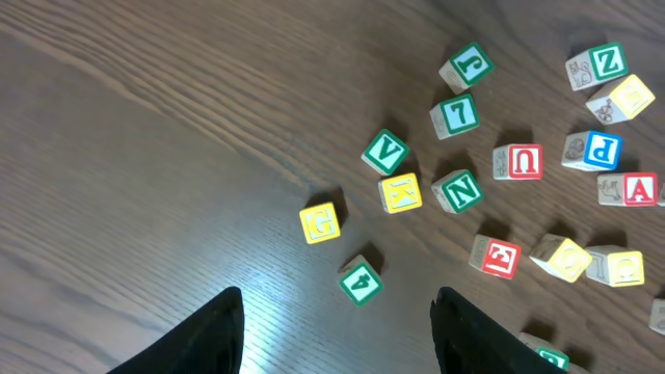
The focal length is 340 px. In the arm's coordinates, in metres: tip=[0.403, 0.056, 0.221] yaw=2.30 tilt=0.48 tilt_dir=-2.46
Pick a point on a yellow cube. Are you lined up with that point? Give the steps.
Yellow cube: at (319, 222)
Where the gripper would land: (327, 232)
Error right in the image ≈ -0.008 m
Error up in the image ≈ 0.008 m
Image right, in the arm's axes = (cos(yaw), sin(yaw)) = (cos(2.30), sin(2.30)) = (-0.666, 0.746)
Image up, in the arm's axes = (-sin(yaw), cos(yaw)) = (-0.746, -0.666)
Move = error right · image right + error up · image up = -0.008 · (-0.666, 0.746) + 0.008 · (-0.746, -0.666) = (-0.001, -0.011) m
New position = tip + move = (0.403, 0.056) + (-0.001, -0.011) = (0.402, 0.045) m
Length of the move = √((-0.001)² + (-0.011)²) = 0.011 m
Lined up (within 0.02 m)? 0.011 < 0.02, so yes
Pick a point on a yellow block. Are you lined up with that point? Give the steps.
Yellow block: at (631, 95)
Where the gripper would land: (327, 232)
Error right in the image ≈ 0.266 m
Error up in the image ≈ 0.123 m
Image right, in the arm's axes = (cos(yaw), sin(yaw)) = (cos(2.30), sin(2.30)) = (-0.666, 0.746)
Image up, in the arm's axes = (-sin(yaw), cos(yaw)) = (-0.746, -0.666)
Move = error right · image right + error up · image up = 0.266 · (-0.666, 0.746) + 0.123 · (-0.746, -0.666) = (-0.269, 0.117) m
New position = tip + move = (0.403, 0.056) + (-0.269, 0.117) = (0.134, 0.173) m
Length of the move = √((-0.269)² + 0.117²) = 0.293 m
Lined up (within 0.02 m)? 0.293 ≥ 0.02, so no
